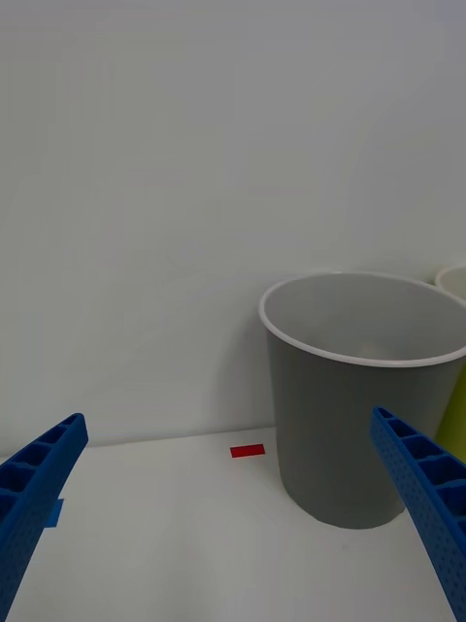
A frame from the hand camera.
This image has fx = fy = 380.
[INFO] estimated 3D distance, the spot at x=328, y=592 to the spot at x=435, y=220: 0.423 meters
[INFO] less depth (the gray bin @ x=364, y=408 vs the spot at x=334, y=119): The gray bin @ x=364, y=408
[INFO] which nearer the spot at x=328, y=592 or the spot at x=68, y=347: The spot at x=328, y=592
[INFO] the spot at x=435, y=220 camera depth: 0.465 meters
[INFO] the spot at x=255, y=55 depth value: 0.366 meters
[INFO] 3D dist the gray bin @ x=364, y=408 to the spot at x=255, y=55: 0.344 meters
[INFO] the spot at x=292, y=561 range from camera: 0.383 meters
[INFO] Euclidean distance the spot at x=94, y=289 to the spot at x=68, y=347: 0.086 meters
